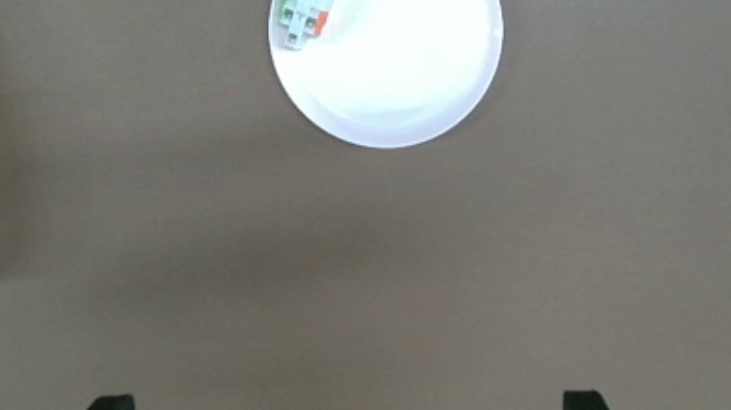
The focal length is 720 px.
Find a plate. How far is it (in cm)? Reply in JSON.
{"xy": [403, 58], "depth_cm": 58.7}
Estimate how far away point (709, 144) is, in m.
0.59
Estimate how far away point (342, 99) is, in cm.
59.4
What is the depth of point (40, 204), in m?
0.62
